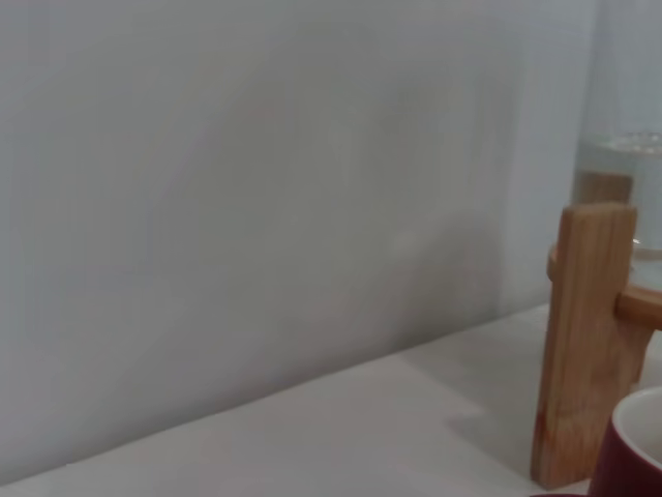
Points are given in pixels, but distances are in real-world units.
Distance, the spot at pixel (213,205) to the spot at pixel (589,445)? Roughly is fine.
approx. 0.23m
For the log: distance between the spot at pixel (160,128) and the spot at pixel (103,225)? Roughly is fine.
approx. 0.06m
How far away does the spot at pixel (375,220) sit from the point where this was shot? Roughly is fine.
approx. 0.43m
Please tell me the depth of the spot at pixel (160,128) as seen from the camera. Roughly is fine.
approx. 0.33m
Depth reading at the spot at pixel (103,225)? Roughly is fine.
approx. 0.32m
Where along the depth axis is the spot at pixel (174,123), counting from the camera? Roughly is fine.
approx. 0.33m
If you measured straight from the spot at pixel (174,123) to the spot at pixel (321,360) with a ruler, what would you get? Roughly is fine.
approx. 0.19m
